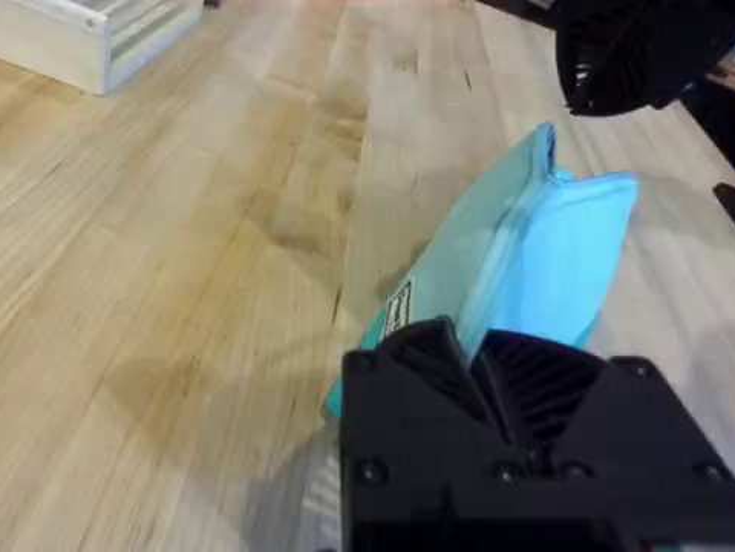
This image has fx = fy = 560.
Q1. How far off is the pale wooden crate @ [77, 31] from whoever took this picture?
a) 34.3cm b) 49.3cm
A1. a

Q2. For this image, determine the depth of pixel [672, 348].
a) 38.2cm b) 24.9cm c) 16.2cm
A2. a

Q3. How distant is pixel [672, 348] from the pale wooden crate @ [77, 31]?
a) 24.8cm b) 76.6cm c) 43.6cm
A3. c

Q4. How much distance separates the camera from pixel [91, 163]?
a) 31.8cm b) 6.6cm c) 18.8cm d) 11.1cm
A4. a

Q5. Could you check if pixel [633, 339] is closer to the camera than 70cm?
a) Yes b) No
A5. a

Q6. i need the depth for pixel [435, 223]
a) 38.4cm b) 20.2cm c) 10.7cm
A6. a

